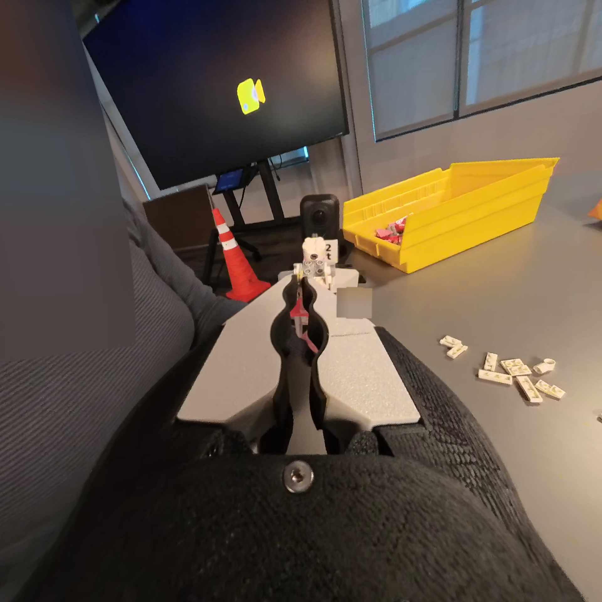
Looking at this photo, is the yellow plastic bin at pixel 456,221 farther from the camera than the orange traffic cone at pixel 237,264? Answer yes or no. no
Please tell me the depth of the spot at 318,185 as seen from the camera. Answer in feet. ~9.1 feet
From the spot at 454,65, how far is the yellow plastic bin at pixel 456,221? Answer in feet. ~9.0 feet
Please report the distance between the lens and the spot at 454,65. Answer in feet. ~6.9 feet
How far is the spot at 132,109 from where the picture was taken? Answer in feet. ~5.9 feet
